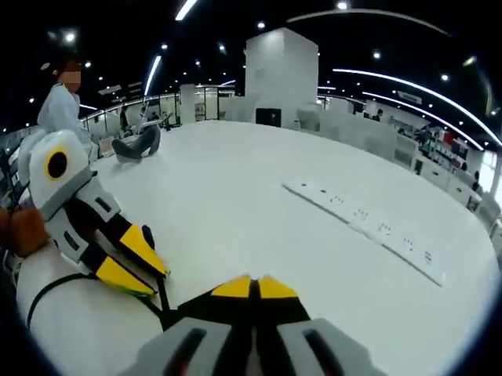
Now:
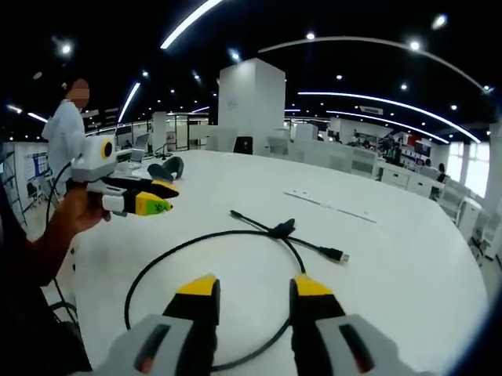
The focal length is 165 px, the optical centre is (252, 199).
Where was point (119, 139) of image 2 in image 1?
[146, 111]
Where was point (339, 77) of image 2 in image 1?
[376, 55]
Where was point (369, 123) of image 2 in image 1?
[406, 111]
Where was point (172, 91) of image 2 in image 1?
[198, 63]
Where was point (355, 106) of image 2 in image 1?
[393, 91]
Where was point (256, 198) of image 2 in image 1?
[221, 197]
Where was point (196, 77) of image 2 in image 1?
[221, 48]
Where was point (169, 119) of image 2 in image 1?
[198, 91]
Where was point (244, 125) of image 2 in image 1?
[272, 97]
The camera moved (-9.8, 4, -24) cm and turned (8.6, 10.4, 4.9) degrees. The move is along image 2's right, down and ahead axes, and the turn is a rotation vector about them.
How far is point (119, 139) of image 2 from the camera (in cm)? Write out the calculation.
In image 1: (146, 111)
Lens distortion: too large to triangulate
Depth ≈ 459.0 cm
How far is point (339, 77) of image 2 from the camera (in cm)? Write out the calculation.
In image 1: (376, 55)
Lens distortion: too large to triangulate
Depth ≈ 275.1 cm
